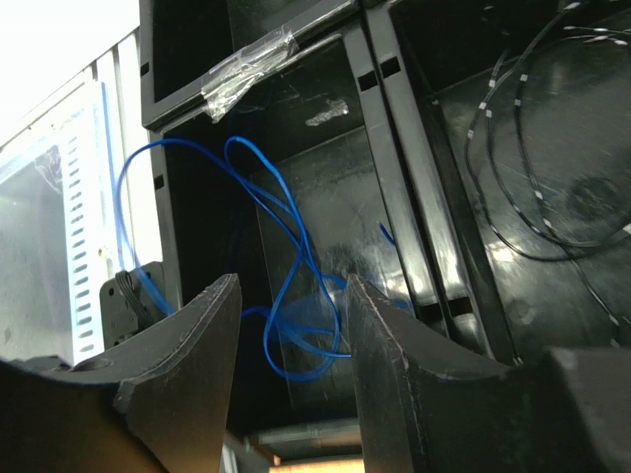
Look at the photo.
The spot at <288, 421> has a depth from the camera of 8.2 inches.
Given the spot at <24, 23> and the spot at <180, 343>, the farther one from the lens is the spot at <24, 23>.
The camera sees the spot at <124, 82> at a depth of 14.0 inches.
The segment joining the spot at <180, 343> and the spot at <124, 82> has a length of 13.5 inches.
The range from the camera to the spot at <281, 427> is 7.8 inches.
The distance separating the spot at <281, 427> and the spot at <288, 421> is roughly 0.4 inches.
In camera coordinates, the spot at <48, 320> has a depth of 14.0 inches.
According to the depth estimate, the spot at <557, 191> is 7.8 inches from the camera.
